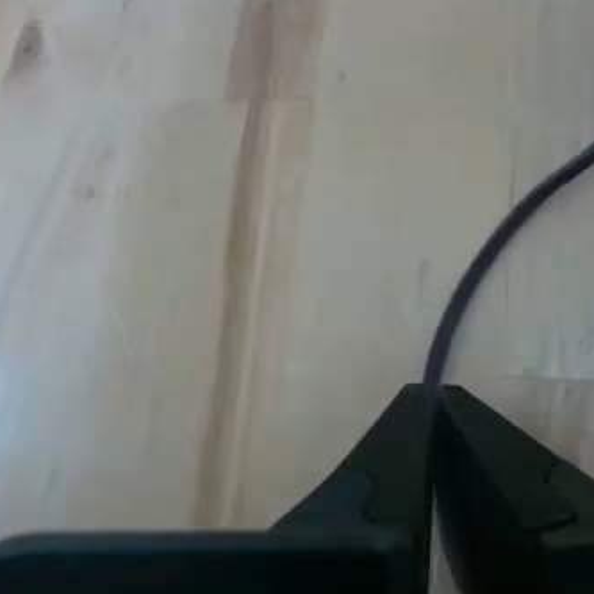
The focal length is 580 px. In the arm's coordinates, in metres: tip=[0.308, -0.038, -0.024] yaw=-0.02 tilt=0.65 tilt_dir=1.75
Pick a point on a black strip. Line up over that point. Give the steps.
Black strip: at (473, 277)
Where the gripper would land: (439, 413)
Gap right in the picture: about 0.008 m
Gap up in the picture: about 0.028 m
Picture right, in the arm's axes = (cos(yaw), sin(yaw)) = (cos(-0.02), sin(-0.02)) = (1.000, -0.020)
Picture up, in the arm's axes = (-sin(yaw), cos(yaw)) = (0.020, 1.000)
Move = gap right * picture right + gap up * picture up = 0.008 * (1.000, -0.020) + 0.028 * (0.020, 1.000) = (0.009, 0.028) m
Target = tip + move = (0.308, -0.038) + (0.009, 0.028) = (0.317, -0.010) m
Distance to move = sqrt(0.009^2 + 0.028^2) = 0.029 m
Lined up already (within 0.02 m)? 0.029 >= 0.02, so no
